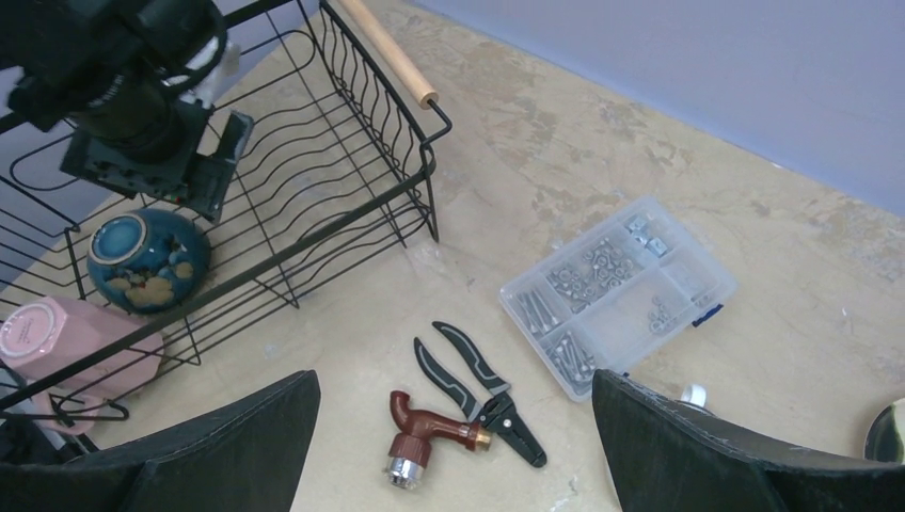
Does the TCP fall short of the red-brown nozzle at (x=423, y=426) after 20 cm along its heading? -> No
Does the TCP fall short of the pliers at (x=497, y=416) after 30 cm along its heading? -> No
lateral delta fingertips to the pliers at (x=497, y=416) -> 1.6 in right
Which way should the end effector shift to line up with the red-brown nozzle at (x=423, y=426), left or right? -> Left
